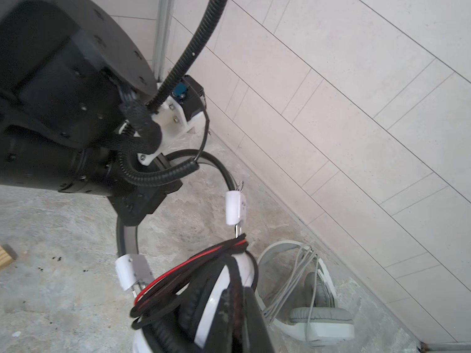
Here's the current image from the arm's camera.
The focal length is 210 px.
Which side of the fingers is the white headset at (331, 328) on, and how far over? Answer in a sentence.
The side-to-side move that centers the gripper on the white headset at (331, 328) is 17.1 cm right.

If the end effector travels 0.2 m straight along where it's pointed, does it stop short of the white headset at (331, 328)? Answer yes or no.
no

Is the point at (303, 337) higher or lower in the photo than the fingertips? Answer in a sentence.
The point at (303, 337) is lower in the photo.

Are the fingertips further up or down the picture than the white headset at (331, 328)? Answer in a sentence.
The fingertips are further up in the picture.

